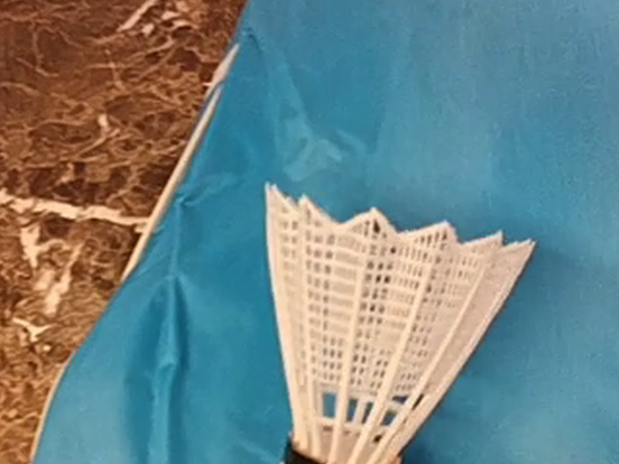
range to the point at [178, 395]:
17.0 centimetres
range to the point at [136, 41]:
27.0 centimetres
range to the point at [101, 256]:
22.1 centimetres
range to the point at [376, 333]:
12.8 centimetres
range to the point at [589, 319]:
14.7 centimetres
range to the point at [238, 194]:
19.0 centimetres
